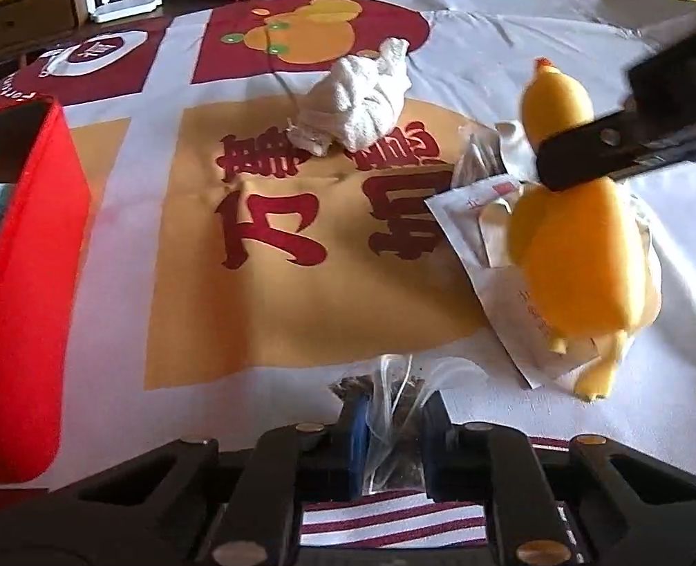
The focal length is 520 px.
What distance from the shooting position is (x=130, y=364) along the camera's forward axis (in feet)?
0.66

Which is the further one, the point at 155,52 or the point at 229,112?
the point at 155,52

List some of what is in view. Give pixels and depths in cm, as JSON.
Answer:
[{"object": "knotted white towel", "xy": [356, 112], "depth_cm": 27.7}, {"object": "duck", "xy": [576, 260], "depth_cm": 15.8}, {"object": "white paper packet", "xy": [486, 260], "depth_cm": 21.9}, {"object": "red box", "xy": [17, 268], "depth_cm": 16.6}]

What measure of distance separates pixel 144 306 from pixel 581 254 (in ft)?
0.59

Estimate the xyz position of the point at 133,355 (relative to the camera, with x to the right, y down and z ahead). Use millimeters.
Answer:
(-91, 30, 203)

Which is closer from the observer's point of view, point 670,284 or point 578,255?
point 578,255

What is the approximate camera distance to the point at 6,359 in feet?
0.48

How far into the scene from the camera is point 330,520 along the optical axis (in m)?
0.16

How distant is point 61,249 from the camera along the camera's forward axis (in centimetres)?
21.7

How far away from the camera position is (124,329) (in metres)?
0.21

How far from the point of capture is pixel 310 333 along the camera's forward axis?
211 mm

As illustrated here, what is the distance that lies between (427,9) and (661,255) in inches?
15.30

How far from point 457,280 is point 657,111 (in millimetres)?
149

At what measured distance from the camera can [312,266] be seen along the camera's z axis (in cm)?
23.7

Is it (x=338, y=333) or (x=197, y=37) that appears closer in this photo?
(x=338, y=333)

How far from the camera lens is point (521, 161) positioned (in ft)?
0.82

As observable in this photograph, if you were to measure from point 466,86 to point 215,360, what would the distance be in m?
0.29

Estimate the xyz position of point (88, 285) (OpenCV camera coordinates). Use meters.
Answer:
(-0.126, 0.001, 0.229)
